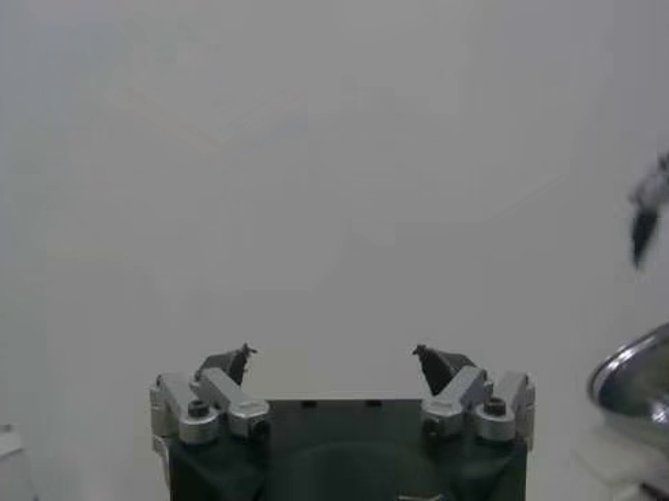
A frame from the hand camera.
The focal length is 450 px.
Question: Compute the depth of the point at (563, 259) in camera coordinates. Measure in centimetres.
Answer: 65.4 cm or so.

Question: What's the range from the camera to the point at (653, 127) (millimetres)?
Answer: Maybe 659 mm.

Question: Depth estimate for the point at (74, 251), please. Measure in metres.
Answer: Its depth is about 0.656 m.

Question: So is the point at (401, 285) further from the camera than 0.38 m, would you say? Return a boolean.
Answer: true

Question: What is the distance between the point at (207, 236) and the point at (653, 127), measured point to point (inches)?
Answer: I'd say 26.0 in.

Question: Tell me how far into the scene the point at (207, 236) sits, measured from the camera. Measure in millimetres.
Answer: About 652 mm from the camera.

